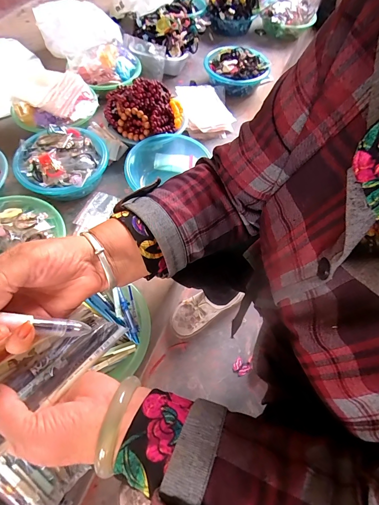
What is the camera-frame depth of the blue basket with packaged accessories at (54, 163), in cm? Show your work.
Opposite edges: (12, 163), (108, 163)
Actual size parallel to the image plane ≈ 25.0 cm
Size in pixels = 108 − 12 = 96 px
Focal length ≈ 280 px
Depth = focal length × actual size ÷ size in pixels = 280 × 25.0 ÷ 96 = 72.9 cm
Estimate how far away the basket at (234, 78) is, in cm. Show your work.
Opposite edges: (203, 66), (270, 66)
Actual size parallel to the image plane ≈ 23.7 cm
Size in pixels = 270 − 203 = 67 px
Depth = focal length × actual size ÷ size in pixels = 280 × 23.7 ÷ 67 = 99.0 cm
